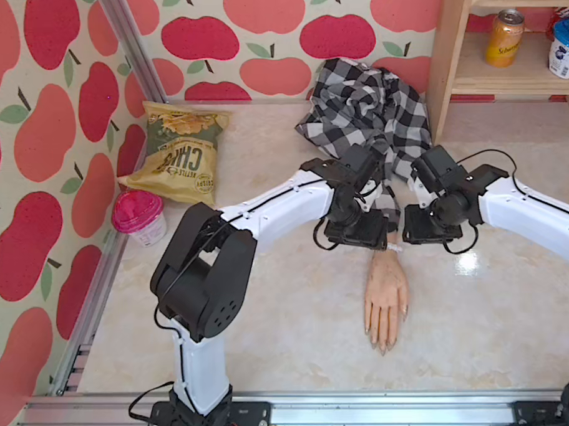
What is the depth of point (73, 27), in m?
0.915
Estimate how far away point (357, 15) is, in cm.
107.6
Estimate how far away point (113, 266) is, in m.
0.959
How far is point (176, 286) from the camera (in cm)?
50.9
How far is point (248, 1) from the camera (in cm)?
103.9
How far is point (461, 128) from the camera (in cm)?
118.6
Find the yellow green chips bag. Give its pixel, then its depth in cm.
(181, 142), 104.1 cm
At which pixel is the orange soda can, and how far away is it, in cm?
(506, 30), 93.2 cm
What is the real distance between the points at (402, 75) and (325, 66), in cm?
20.0
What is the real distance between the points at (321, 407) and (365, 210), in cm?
34.7
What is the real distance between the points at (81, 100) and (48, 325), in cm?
42.8
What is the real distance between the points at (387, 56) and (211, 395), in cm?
83.1
